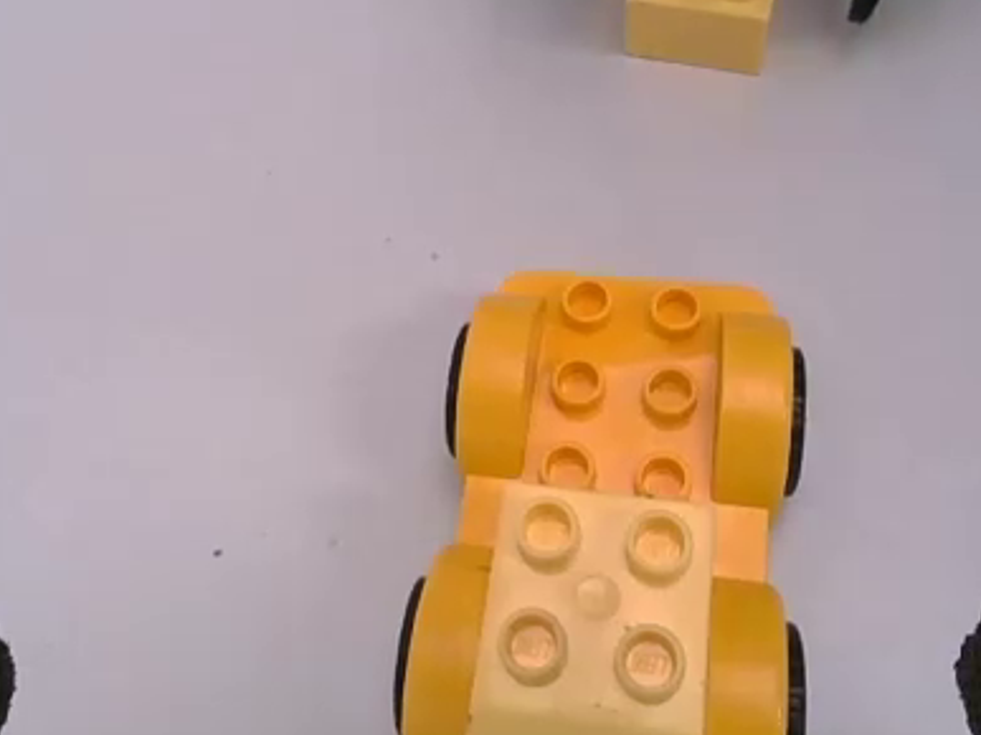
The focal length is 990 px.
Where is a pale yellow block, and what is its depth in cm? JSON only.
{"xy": [591, 650], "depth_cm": 13.7}
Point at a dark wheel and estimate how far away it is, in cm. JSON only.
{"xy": [406, 637], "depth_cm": 15.4}
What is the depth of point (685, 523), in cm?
14.2
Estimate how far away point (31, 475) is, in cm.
20.4
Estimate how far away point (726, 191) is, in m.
0.216
